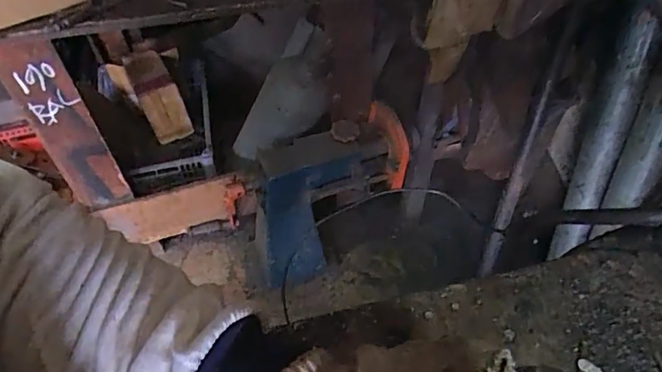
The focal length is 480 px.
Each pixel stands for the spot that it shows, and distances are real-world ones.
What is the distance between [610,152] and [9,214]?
1067 millimetres

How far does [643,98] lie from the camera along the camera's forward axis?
914 millimetres

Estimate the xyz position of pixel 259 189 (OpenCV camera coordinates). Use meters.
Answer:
(-0.174, 0.008, 1.179)

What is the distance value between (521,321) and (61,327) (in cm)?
32.8

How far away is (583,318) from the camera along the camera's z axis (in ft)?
1.289

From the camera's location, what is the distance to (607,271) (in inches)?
16.42

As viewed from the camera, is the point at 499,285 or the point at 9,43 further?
the point at 9,43

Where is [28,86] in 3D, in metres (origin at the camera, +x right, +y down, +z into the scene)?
(-0.586, -0.193, 0.940)

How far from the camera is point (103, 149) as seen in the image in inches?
43.55

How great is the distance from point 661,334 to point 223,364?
35.0 centimetres

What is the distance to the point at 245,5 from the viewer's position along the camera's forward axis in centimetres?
90.3

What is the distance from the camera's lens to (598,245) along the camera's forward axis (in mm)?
428

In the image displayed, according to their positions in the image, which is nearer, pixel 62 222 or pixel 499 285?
pixel 62 222

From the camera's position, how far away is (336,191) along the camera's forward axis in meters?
1.177

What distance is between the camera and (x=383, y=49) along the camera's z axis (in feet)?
4.386

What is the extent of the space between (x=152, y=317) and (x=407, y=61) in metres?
1.189

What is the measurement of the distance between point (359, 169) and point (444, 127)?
0.224 meters

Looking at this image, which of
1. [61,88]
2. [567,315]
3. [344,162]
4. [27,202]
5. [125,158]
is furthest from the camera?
[125,158]

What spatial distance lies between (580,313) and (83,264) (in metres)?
0.367

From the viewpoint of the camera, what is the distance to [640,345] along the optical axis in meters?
0.379

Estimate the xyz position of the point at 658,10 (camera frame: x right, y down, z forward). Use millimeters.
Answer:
(553, -297, 819)

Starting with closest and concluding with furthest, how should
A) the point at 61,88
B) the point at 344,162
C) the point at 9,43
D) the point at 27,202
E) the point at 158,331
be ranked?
the point at 158,331 < the point at 27,202 < the point at 9,43 < the point at 61,88 < the point at 344,162

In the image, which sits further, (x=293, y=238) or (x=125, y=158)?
(x=125, y=158)
